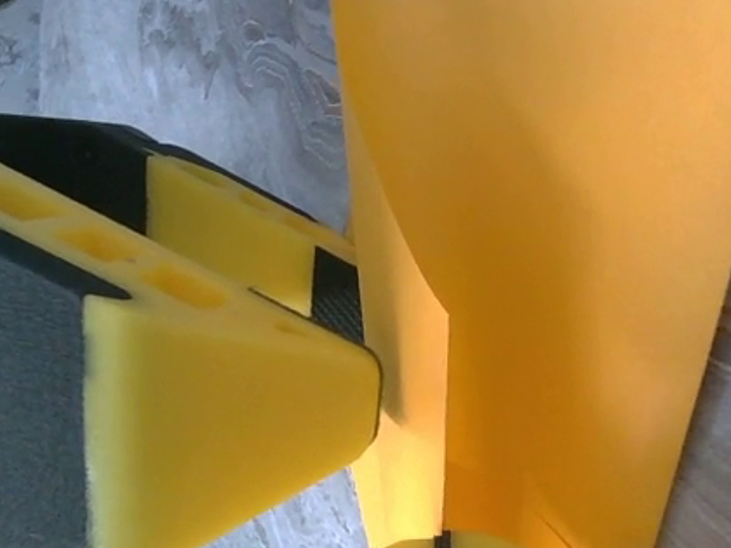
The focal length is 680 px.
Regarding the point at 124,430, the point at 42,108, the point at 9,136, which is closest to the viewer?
the point at 124,430

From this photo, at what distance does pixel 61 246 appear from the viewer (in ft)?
0.270

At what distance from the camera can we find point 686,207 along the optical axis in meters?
0.083

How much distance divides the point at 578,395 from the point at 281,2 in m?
0.140

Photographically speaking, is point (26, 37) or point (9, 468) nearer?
point (9, 468)

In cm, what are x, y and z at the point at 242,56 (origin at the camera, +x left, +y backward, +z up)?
(3.6, -21.3, 6.5)

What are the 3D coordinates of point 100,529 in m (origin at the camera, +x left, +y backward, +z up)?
(0.030, -0.078, -0.029)

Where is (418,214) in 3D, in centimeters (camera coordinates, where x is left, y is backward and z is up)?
(-0.9, -11.9, 1.0)

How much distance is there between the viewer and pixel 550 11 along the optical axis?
10.1cm

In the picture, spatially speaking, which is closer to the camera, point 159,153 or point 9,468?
point 9,468

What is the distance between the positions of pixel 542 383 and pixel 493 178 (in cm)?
3.5

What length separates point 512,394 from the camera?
109mm

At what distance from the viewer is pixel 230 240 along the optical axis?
0.466 ft

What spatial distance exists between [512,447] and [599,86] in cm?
5.8

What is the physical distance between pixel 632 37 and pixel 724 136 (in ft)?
0.063

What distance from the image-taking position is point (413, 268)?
0.103m

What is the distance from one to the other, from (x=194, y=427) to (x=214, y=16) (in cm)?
18.6

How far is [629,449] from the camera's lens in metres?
0.090

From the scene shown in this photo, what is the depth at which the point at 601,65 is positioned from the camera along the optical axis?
0.093 m

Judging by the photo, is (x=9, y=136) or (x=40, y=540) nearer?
(x=40, y=540)

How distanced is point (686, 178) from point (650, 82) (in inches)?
0.54

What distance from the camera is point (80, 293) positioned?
74 mm

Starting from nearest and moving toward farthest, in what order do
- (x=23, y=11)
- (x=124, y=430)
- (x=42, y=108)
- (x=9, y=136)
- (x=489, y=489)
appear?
1. (x=124, y=430)
2. (x=489, y=489)
3. (x=9, y=136)
4. (x=42, y=108)
5. (x=23, y=11)
